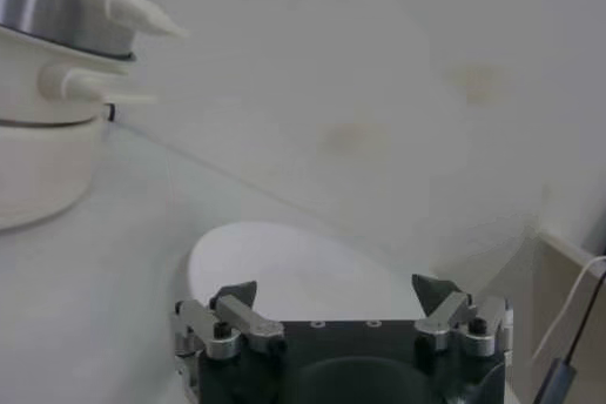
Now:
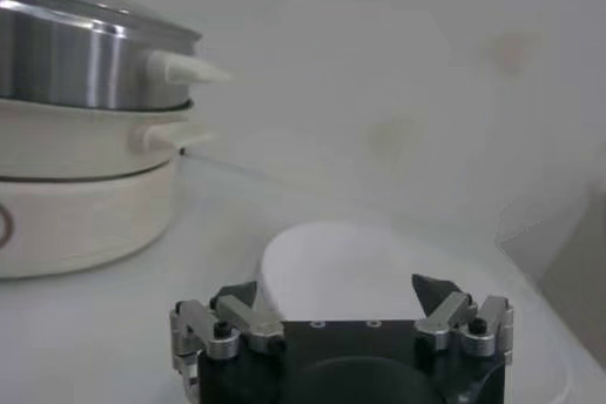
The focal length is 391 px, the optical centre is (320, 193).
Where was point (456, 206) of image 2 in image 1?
[399, 227]
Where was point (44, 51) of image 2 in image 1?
out of view
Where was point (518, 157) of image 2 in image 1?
[465, 189]
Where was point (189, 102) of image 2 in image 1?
[131, 56]
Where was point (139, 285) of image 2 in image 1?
[22, 267]
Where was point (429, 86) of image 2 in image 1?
[393, 101]
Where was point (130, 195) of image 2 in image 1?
[32, 150]
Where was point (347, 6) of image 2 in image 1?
[324, 0]
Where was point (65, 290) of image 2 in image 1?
out of view
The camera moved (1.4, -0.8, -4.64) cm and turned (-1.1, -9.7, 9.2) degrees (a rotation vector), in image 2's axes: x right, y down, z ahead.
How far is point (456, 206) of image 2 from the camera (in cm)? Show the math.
In image 1: (399, 227)
Lens distortion: small
Corrected for the turn = (399, 227) rotated by (1.1, 9.7, -9.2) degrees = (475, 202)
Parallax in x = 475 − 456 = 19 px
Pixels from centre = 475 − 320 = 155 px
Depth = (focal length × move right − pixels from centre × move ahead) / parallax = (391 × 1.4 − 155 × (-4.64)) / 19 = (547.4 − (-719.2)) / 19 = 1266.6 / 19 = 66.7 cm
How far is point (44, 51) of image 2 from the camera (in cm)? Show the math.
In image 1: out of view, so can't triangulate
Depth by eye ≈ 25.1 cm
